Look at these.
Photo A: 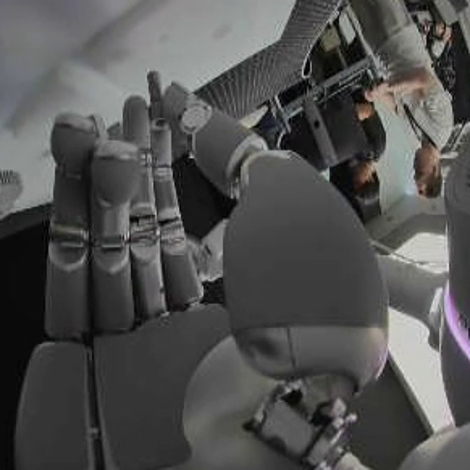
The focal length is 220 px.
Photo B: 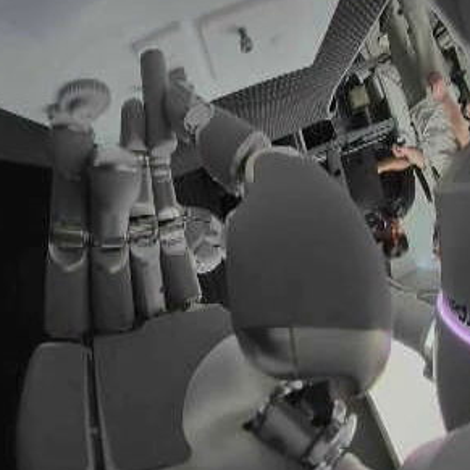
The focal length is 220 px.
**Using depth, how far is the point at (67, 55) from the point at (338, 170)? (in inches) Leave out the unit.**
53

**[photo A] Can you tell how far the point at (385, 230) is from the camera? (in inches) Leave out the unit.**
113

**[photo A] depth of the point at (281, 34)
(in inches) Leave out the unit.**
8

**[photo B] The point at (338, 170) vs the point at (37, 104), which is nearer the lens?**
point at (37, 104)

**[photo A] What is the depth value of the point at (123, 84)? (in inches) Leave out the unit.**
5

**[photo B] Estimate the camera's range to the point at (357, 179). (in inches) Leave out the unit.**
48

